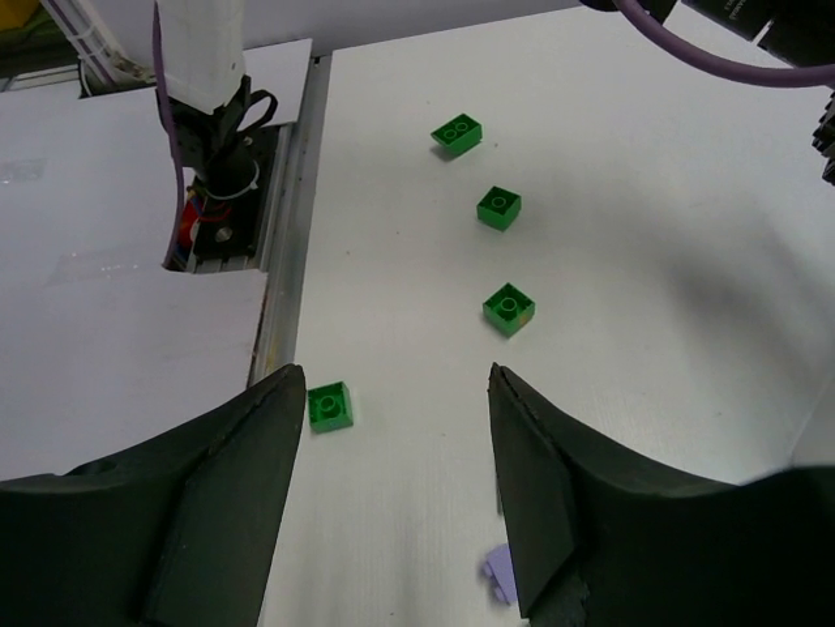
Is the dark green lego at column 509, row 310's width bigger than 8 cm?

no

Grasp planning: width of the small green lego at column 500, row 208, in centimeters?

3.6 cm

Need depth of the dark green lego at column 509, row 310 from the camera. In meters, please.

0.430 m

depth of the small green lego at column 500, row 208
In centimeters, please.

49.3 cm

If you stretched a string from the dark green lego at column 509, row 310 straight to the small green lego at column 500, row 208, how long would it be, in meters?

0.117 m

